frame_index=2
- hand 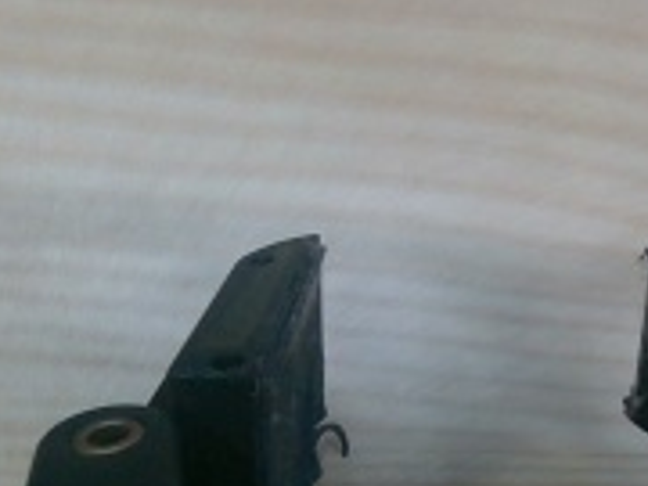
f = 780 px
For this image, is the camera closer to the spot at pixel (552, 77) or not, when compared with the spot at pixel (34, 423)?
no

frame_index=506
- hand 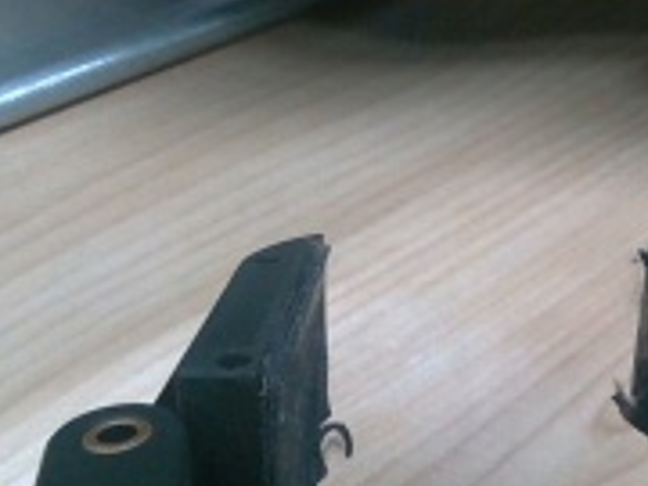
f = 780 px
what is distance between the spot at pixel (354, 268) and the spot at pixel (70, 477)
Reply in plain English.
In the real scene, the spot at pixel (354, 268) and the spot at pixel (70, 477) are separated by 122 millimetres, point to point.

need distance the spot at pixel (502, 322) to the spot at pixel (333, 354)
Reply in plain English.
Between the spot at pixel (502, 322) and the spot at pixel (333, 354), the distance is 38 millimetres.

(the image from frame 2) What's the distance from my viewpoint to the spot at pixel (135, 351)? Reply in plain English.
In camera coordinates, the spot at pixel (135, 351) has a depth of 146 millimetres.

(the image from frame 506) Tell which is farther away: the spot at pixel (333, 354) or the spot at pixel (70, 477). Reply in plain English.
In terms of distance to the camera, between the spot at pixel (333, 354) and the spot at pixel (70, 477) the larger belongs to the spot at pixel (333, 354).

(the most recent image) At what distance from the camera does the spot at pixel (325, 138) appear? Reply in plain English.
The spot at pixel (325, 138) sits 214 millimetres from the camera.

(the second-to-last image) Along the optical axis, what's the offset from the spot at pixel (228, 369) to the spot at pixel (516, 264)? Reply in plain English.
The distance from the camera to the spot at pixel (516, 264) exceeds that to the spot at pixel (228, 369) by 79 millimetres.

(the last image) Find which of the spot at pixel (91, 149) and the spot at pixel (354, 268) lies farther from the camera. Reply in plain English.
Between the spot at pixel (91, 149) and the spot at pixel (354, 268), the one lying at greater depth is the spot at pixel (91, 149).

